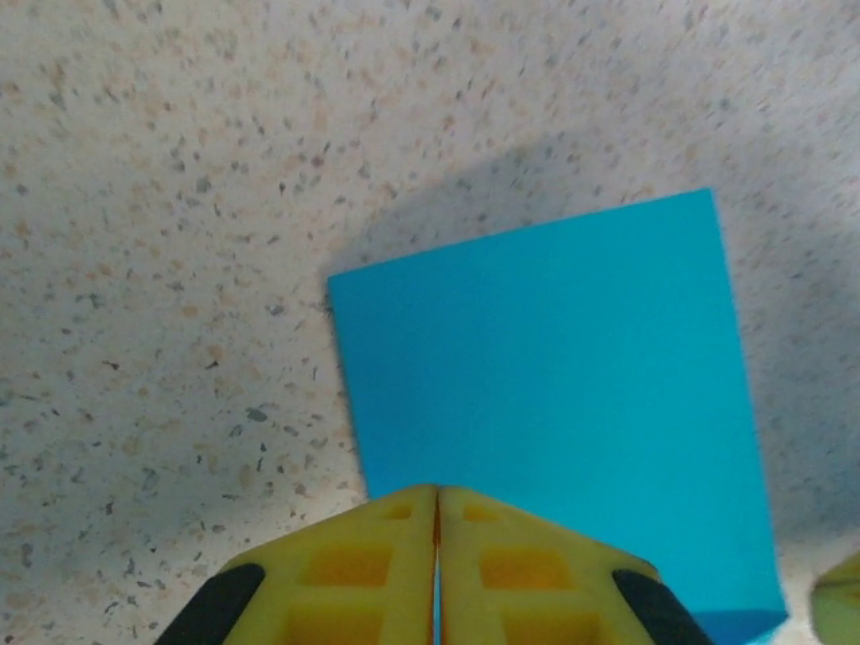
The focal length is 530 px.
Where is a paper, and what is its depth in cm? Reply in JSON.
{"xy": [551, 368], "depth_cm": 12.9}
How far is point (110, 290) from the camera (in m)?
0.121
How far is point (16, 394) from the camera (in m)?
0.113
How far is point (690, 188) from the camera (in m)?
0.179
